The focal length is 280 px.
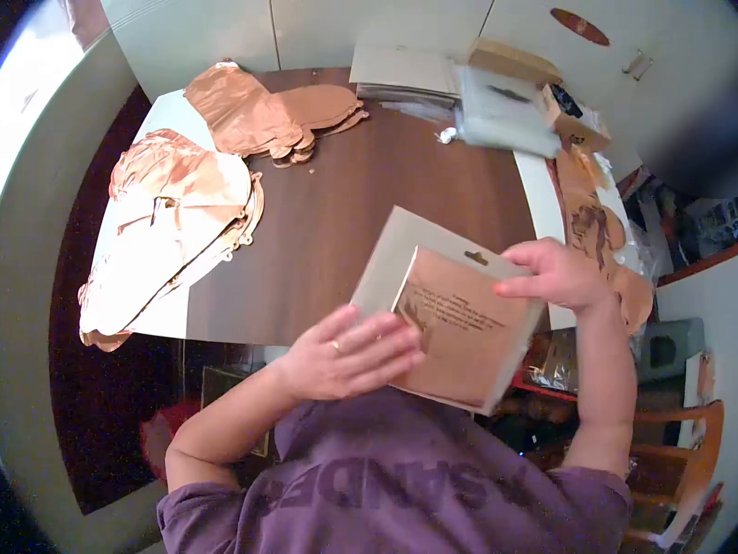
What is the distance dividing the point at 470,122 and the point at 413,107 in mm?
113

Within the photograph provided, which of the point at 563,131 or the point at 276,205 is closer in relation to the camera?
the point at 276,205

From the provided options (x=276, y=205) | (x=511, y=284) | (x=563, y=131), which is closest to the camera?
(x=511, y=284)

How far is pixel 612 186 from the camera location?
476 millimetres

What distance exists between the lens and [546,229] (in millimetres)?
428

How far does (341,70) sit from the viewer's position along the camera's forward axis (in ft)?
1.532

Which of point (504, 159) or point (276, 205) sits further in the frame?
point (504, 159)

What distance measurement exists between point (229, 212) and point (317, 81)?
0.326 metres

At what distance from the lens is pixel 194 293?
1.173ft

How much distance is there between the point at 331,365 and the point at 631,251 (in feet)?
2.150

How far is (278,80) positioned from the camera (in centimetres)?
48.2

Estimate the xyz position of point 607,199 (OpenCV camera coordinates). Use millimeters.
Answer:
(548, -177, 462)

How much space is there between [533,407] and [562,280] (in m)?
0.624

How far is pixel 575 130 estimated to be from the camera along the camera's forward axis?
1.492ft

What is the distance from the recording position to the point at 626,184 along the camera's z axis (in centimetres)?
54.1

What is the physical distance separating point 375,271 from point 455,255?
0.081 m

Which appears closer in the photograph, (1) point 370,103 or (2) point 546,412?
(1) point 370,103

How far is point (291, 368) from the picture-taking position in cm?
27.2

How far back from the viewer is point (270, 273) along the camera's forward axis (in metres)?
0.375

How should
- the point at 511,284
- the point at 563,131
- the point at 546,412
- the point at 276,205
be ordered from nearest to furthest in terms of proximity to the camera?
the point at 511,284 → the point at 276,205 → the point at 563,131 → the point at 546,412

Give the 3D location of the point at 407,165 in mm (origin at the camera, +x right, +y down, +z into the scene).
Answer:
(61, -183, 438)

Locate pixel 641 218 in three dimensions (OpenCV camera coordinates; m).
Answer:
(0.701, -0.146, 0.463)

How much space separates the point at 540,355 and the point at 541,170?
0.521 m
